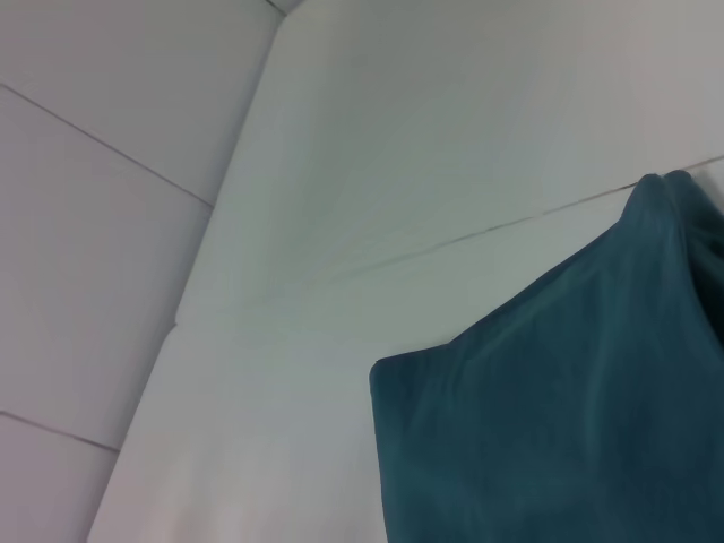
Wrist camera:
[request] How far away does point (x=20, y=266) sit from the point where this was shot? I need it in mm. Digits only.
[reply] 884
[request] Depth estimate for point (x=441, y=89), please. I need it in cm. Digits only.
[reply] 68.0
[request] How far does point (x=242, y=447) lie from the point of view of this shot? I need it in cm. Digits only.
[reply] 66.8
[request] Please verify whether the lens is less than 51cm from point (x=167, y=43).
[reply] No
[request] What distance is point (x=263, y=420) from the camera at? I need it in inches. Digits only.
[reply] 26.0
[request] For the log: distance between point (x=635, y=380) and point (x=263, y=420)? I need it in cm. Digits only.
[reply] 38.7
